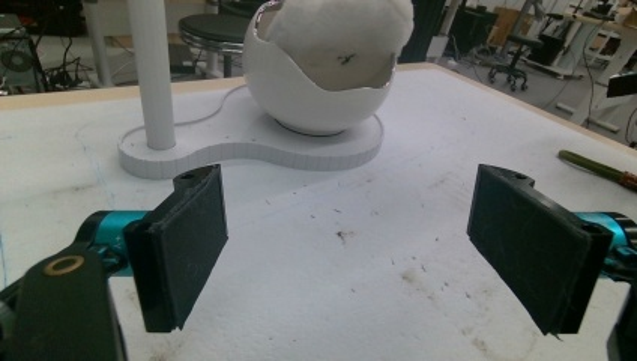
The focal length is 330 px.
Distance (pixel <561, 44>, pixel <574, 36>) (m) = 0.13
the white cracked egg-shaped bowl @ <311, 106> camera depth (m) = 0.26
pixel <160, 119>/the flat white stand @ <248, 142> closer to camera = pixel <160, 119>
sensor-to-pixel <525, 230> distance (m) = 0.08
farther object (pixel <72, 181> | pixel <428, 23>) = pixel <428, 23>
